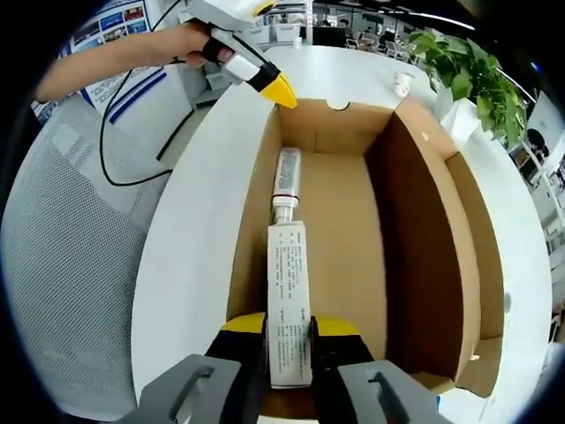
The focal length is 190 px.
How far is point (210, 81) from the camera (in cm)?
162.4
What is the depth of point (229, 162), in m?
0.266
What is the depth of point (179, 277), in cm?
18.9
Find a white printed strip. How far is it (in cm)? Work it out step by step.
Location: (287, 274)
Endpoints: (267, 305), (308, 304)
Size in the image = sqrt((308 - 267)^2 + (305 - 304)^2) = 41 px
Real size ≈ 2.5 cm
Depth = focal length * real size / size in the image = 190 * 2.5 / 41 = 11.6 cm
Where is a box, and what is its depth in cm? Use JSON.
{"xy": [404, 261], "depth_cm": 16.6}
